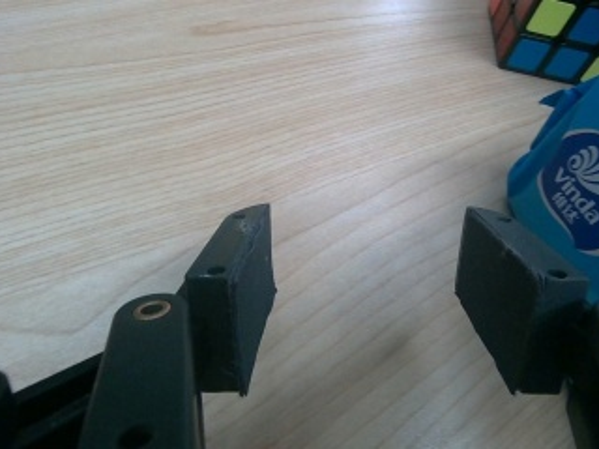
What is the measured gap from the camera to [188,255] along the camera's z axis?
122mm

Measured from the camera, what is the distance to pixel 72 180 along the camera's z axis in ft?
0.427

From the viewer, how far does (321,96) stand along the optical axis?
0.531 ft

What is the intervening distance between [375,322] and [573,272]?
5.9 centimetres

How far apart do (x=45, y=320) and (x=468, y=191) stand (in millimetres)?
138

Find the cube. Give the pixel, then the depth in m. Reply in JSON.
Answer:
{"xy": [556, 38], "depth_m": 0.168}

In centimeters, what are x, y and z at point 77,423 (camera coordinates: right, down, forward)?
(-3.2, 2.9, 6.1)

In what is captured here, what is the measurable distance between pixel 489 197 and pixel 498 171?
0.015m

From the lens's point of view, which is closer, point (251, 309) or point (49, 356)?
point (251, 309)

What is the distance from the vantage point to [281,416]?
4.02 inches

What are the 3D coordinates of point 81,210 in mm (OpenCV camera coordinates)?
(-65, -4, 125)

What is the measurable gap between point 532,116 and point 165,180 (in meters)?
0.154

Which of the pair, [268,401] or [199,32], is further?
[199,32]

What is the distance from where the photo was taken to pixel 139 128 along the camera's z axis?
0.144 metres

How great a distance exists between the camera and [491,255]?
8.3 centimetres

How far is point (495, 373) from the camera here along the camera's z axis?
0.112 metres

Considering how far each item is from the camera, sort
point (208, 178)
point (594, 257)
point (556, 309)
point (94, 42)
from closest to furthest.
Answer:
point (556, 309), point (594, 257), point (208, 178), point (94, 42)

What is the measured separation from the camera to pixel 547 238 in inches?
4.65
